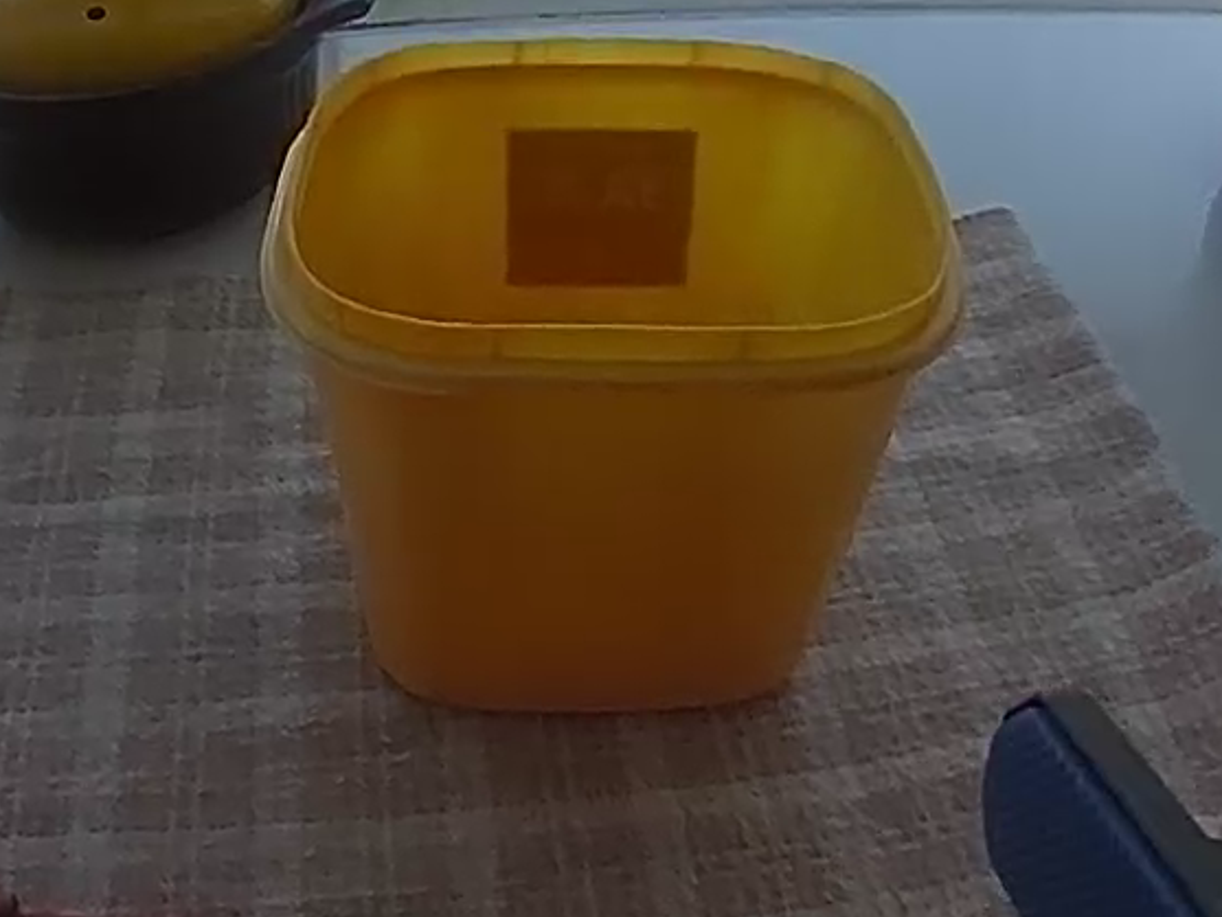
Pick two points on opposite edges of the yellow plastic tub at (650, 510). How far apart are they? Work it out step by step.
Real size: about 16.8 cm
Edge pixels: (613, 40), (613, 707)
Size in the image = 707 - 40 = 667 px
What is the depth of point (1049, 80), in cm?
58.9
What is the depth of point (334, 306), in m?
0.254
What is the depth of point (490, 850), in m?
0.310
